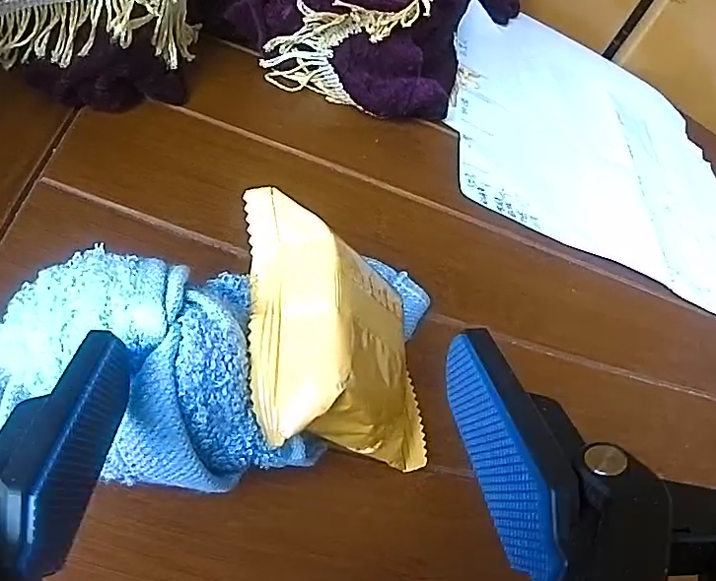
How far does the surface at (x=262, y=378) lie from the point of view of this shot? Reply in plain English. That's 14.1cm.
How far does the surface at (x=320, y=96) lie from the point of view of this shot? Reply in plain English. That's 28.6cm.
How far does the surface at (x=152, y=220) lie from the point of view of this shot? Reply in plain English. That's 20.3cm.
